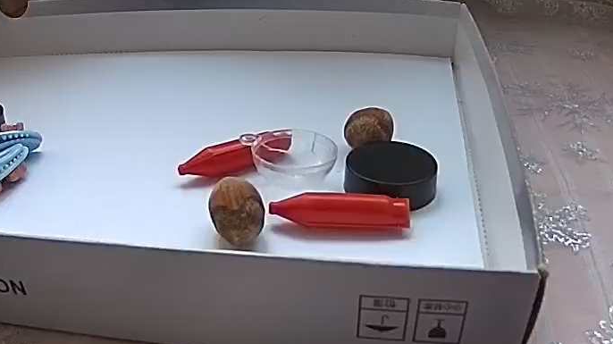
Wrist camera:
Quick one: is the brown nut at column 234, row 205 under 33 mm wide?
Yep.
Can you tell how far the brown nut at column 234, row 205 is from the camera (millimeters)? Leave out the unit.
204
